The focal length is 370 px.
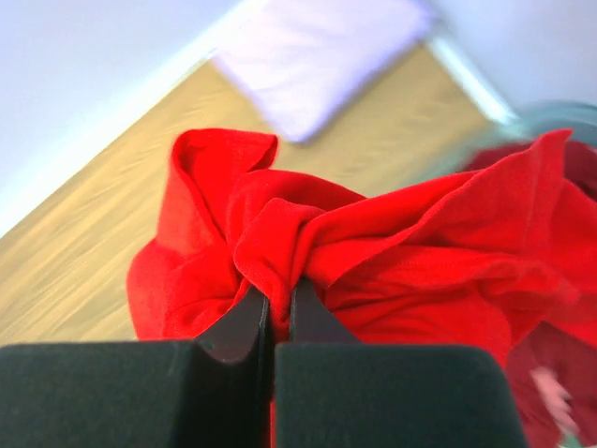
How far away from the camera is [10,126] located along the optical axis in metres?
0.565

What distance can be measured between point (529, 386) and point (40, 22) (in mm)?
693

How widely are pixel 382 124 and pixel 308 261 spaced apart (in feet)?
1.269

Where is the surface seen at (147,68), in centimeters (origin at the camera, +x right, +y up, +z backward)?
(-24.5, 25.1, -59.4)

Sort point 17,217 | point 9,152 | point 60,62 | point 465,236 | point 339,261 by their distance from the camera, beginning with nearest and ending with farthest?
1. point 339,261
2. point 465,236
3. point 60,62
4. point 9,152
5. point 17,217

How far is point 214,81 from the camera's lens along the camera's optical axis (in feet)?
1.884

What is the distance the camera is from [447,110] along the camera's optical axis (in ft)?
1.461

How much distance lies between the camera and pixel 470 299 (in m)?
0.147

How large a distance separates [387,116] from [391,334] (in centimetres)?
39.0

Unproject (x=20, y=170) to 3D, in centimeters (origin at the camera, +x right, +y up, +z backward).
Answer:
(-49.1, 9.5, -64.4)

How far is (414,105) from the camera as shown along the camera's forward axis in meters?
0.461

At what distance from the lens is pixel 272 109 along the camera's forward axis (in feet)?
1.645

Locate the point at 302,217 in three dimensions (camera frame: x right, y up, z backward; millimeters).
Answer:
(1, 2, -126)

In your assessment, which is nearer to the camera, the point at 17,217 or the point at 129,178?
the point at 129,178

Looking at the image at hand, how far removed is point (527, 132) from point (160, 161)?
0.503 meters

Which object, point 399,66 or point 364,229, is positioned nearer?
point 364,229

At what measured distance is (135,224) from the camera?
59.3 cm

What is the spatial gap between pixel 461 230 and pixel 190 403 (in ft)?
0.452

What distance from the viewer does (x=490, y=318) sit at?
14.9 cm

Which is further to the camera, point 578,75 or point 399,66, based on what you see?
point 399,66

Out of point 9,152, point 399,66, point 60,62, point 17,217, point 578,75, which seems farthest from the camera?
point 17,217

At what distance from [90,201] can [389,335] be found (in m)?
0.643

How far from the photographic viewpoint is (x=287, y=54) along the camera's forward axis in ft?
1.655
